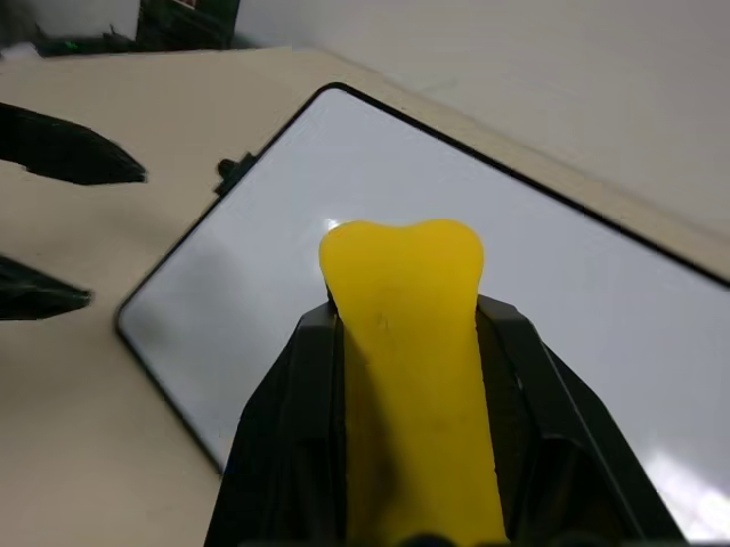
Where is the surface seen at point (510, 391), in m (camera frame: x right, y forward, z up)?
(0.025, 0.073, -0.019)

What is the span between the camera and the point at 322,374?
0.073 meters

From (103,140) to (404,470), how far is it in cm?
19.2

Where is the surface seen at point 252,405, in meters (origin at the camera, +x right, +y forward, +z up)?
(-0.016, 0.069, -0.020)

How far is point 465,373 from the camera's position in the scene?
0.088m

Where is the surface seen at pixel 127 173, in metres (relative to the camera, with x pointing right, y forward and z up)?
(-0.107, 0.206, 0.046)

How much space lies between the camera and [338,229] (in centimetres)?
10.2

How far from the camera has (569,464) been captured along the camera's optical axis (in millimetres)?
62

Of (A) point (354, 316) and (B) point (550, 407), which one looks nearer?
(B) point (550, 407)

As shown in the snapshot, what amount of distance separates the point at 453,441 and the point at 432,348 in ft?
0.059

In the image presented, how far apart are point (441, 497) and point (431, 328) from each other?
31 mm

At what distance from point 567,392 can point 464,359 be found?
24mm

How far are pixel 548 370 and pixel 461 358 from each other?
21 mm

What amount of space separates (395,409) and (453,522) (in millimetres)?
22

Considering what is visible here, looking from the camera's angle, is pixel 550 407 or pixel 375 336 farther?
pixel 375 336

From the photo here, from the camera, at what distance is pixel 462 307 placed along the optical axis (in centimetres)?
9.3

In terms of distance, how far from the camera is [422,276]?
3.77 inches

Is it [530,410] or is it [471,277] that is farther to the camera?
[471,277]

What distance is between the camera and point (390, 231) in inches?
3.97

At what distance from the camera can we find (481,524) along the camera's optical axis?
0.259 ft

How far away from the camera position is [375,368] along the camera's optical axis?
3.48 inches
